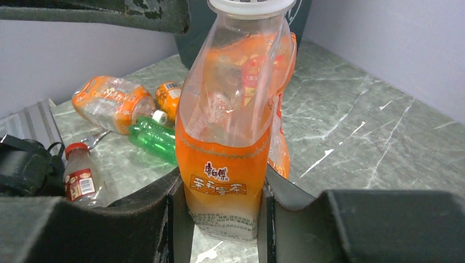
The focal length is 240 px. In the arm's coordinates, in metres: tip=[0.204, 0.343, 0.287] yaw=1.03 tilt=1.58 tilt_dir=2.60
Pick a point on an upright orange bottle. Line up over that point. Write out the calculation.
Upright orange bottle: at (227, 164)
Spot straight below the gripper: (227, 160)
Error right in the image ≈ 0.005 m
Error up in the image ≈ -0.034 m
Image right, in the arm's axes = (cos(yaw), sin(yaw)) = (cos(1.03), sin(1.03)) = (0.515, 0.857)
Image up, in the arm's axes = (-sin(yaw), cos(yaw)) = (-0.857, 0.515)
Move = error right * image right + error up * image up = 0.005 * (0.515, 0.857) + (-0.034) * (-0.857, 0.515) = (0.032, -0.013) m
New position = tip + move = (0.204, 0.343) + (0.032, -0.013) = (0.236, 0.330) m
Distance to move = sqrt(0.032^2 + (-0.013)^2) = 0.035 m
Lined up to begin with (within 0.02 m)? 0.035 >= 0.02, so no
